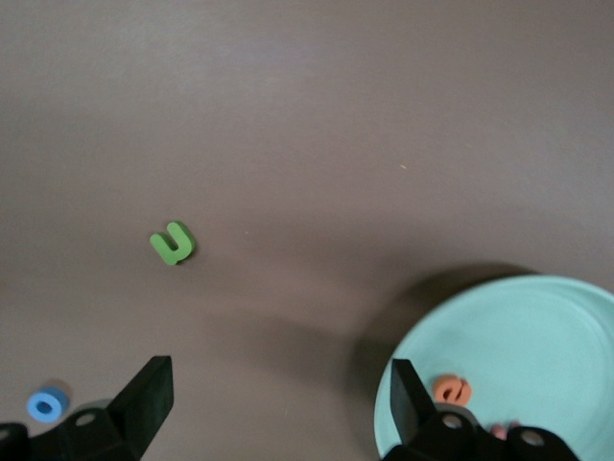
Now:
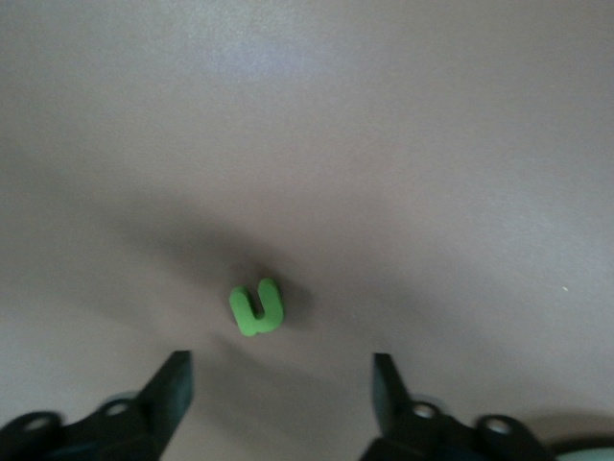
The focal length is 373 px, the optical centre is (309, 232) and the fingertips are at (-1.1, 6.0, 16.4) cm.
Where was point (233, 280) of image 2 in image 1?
[151, 229]
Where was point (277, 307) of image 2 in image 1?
[186, 240]
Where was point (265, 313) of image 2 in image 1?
[178, 245]
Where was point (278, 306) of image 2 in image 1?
[186, 239]
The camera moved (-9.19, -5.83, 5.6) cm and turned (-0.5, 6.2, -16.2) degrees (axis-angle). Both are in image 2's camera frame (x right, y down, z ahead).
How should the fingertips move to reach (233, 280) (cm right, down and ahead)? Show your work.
Same point in image 1: (151, 229)
Lens distortion: small
Without the rotation = (151, 229) rotated by (0.5, -6.2, 16.2) degrees = (109, 173)
Shift in x = 109 - 233 = -124 px
Pixels from centre = 109 - 309 = -200 px
Depth = (focal length × move right - pixels from centre × move ahead) / shift = (373 × (-9.19) - (-200) × 5.6) / (-124) = (-3427.87 - (-1120)) / (-124) = -2307.87 / (-124) = 18.6 cm
Right of the camera = (x - centre x) × depth / focal length = (233 - 309) × 18.6 / 373 = -3.8 cm
Down from the camera = (y - centre y) × depth / focal length = (280 - 232) × 18.6 / 373 = 2.4 cm
Offset = (right, down, depth) - fingertips = (-3.8, 2.4, 18.6) - (-1.1, 6.0, 16.4) = (-2.7, -3.6, 2.2) cm
Between the fingers? no
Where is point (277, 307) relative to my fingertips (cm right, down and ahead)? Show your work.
Same point in image 1: (186, 240)
Lens distortion: small
Without the rotation = (186, 240) rotated by (0.5, -6.2, 16.2) degrees = (143, 195)
Shift in x = 143 - 277 = -134 px
Pixels from centre = 143 - 309 = -166 px
Depth = (focal length × move right - pixels from centre × move ahead) / shift = (373 × (-9.19) - (-166) × 5.6) / (-134) = (-3427.87 - (-929.6)) / (-134) = -2498.27 / (-134) = 18.6 cm
Right of the camera = (x - centre x) × depth / focal length = (277 - 309) × 18.6 / 373 = -1.6 cm
Down from the camera = (y - centre y) × depth / focal length = (307 - 232) × 18.6 / 373 = 3.7 cm
Offset = (right, down, depth) - fingertips = (-1.6, 3.7, 18.6) - (-1.1, 6.0, 16.4) = (-0.5, -2.3, 2.2) cm
Between the fingers? no
